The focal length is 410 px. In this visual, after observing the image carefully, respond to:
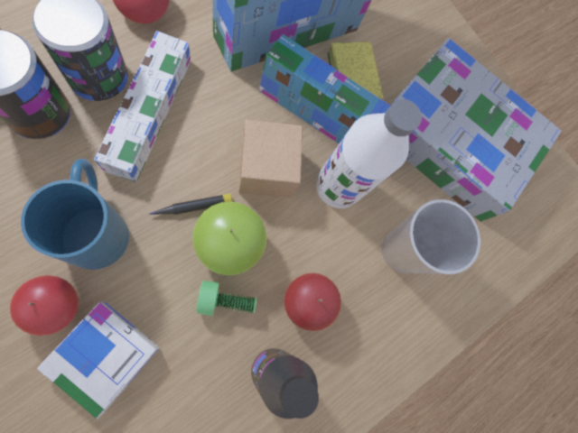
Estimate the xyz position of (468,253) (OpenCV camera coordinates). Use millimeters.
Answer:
(199, 41, 453)

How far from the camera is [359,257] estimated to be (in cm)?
53.1

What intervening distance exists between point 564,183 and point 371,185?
364 mm

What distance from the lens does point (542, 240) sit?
0.583 metres

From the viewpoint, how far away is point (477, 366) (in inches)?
54.46

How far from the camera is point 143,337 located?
1.445 ft

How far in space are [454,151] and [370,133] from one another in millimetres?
191

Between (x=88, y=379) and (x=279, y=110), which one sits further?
(x=279, y=110)

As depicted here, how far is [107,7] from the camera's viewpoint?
1.813 ft

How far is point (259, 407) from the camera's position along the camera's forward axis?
0.468 meters

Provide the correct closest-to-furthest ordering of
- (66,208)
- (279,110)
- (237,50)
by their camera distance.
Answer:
1. (66,208)
2. (237,50)
3. (279,110)

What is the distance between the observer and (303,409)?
322mm

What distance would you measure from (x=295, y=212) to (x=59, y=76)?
0.348 m

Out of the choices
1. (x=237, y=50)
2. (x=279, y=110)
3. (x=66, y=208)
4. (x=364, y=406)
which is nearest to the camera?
(x=66, y=208)

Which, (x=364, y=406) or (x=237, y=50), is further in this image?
(x=237, y=50)

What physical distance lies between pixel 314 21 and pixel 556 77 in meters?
1.676

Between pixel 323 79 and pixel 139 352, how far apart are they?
37.2 centimetres

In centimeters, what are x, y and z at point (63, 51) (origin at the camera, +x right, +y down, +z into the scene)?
(-23.2, -17.0, 41.9)

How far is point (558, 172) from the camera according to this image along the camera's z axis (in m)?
0.616

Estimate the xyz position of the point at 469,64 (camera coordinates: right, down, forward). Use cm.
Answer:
(24.7, -20.8, 55.8)

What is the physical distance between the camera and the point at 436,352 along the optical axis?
1.701 ft

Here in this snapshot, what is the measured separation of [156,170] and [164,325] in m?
0.190

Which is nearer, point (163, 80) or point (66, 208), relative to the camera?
point (66, 208)
